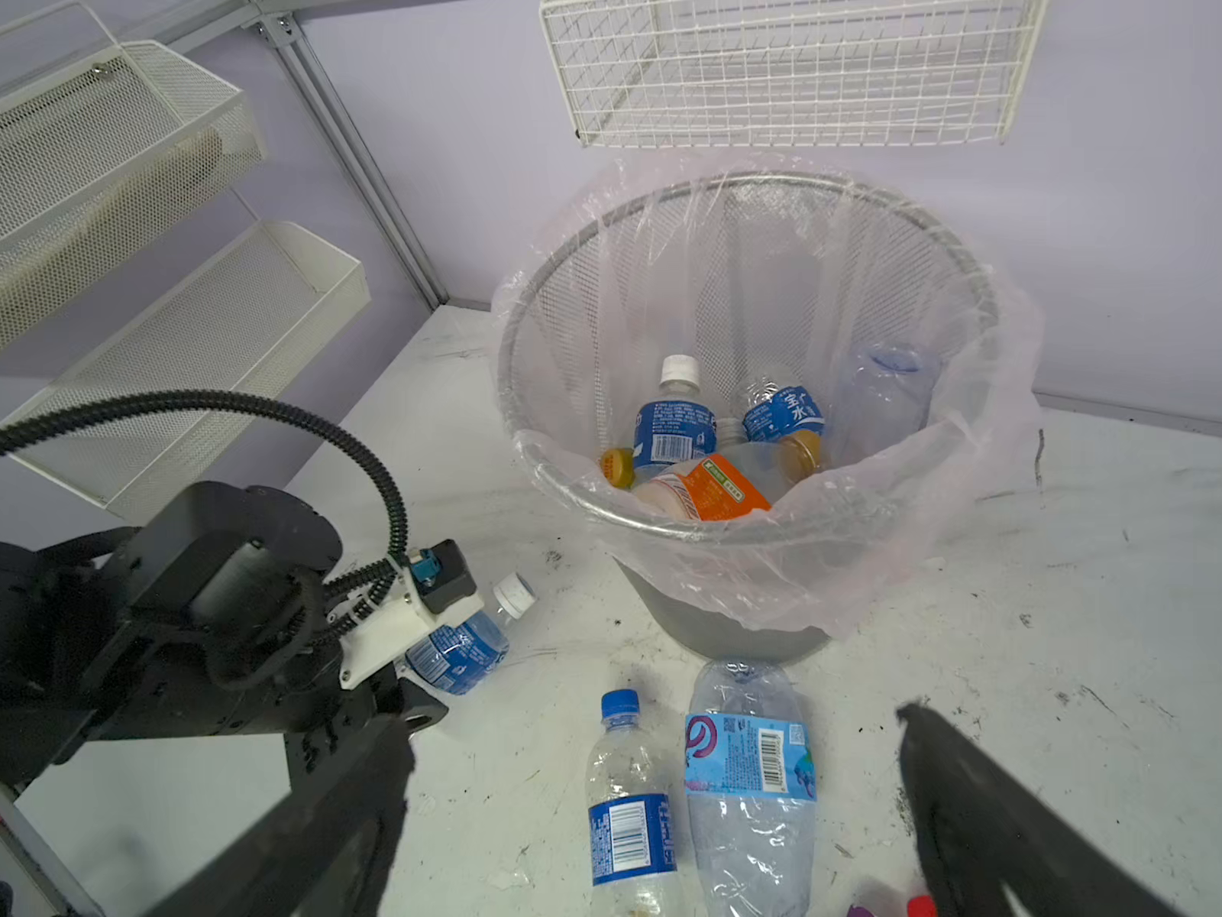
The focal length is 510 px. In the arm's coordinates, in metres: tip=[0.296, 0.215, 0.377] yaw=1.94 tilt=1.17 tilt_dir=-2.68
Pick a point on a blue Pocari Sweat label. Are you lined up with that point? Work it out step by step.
Blue Pocari Sweat label: at (785, 415)
Where the gripper would land if lowered straight down: (744, 853)
Offset right in the image: about 0.072 m
Offset up in the image: about 0.258 m
Image right, in the arm's axes = (cos(yaw), sin(yaw)) = (cos(1.94), sin(1.94)) = (-0.361, 0.933)
Image up, in the arm's axes = (-sin(yaw), cos(yaw)) = (-0.933, -0.361)
Move = offset right * image right + offset up * image up = 0.072 * (-0.361, 0.933) + 0.258 * (-0.933, -0.361) = (-0.267, -0.026) m
New position = tip + move = (0.296, 0.215) + (-0.267, -0.026) = (0.029, 0.189) m
Length of the move = sqrt((-0.267)^2 + (-0.026)^2) = 0.268 m
Lined up (within 0.02 m)? 0.268 >= 0.02, so no
